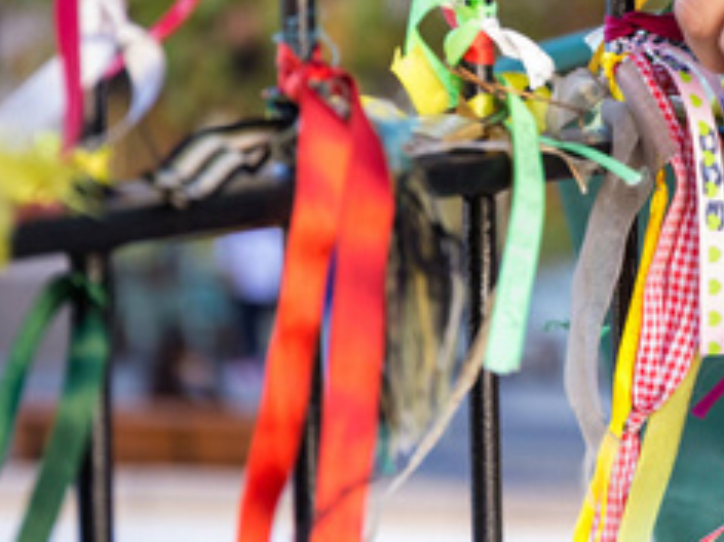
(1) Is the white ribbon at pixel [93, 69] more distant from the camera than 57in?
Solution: no
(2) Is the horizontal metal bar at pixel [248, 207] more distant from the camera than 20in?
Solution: yes
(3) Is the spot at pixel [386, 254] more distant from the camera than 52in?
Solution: no
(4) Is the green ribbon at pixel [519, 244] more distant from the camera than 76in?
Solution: no
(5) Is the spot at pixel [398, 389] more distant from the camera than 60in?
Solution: no
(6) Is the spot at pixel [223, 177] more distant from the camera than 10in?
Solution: yes
